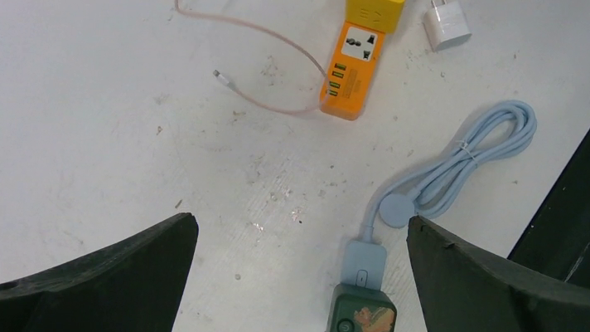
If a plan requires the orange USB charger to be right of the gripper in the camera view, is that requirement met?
yes
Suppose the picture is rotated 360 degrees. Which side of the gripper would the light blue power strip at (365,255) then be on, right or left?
right
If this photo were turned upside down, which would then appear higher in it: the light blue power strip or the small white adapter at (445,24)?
the light blue power strip
